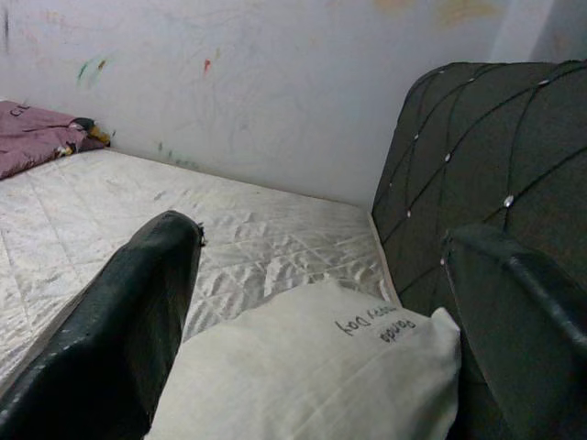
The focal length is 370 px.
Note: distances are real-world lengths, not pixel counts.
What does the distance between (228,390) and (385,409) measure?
0.567 feet

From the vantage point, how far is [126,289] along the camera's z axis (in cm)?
6.3

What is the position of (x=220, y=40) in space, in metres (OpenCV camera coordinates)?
(-0.242, -0.578, 1.247)

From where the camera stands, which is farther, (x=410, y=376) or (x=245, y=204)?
(x=245, y=204)

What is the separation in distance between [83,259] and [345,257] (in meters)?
0.63

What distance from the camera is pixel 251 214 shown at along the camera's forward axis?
114.1 cm

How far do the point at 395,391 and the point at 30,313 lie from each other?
23.20 inches

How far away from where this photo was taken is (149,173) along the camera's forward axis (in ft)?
4.17

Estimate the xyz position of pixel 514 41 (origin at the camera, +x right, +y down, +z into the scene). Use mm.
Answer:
(630, -489, 1062)

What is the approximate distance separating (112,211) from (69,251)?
0.21 meters

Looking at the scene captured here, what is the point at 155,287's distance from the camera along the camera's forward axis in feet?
0.23

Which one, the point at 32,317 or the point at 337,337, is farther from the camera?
the point at 32,317

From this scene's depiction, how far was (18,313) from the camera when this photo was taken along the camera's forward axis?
617 millimetres

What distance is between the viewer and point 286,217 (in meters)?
1.18

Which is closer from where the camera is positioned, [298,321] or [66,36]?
[298,321]

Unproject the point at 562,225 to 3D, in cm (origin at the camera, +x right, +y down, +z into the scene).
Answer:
(30.3, 1.3, 41.7)

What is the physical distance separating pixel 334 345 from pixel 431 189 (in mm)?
493

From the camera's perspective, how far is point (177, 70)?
1298 mm

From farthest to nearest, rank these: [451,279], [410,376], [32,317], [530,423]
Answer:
[32,317] → [410,376] → [451,279] → [530,423]

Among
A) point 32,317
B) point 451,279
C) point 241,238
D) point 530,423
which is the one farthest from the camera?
point 241,238

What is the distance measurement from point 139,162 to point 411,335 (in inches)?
45.41

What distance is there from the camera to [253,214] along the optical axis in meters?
1.15

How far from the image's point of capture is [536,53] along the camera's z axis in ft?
3.17
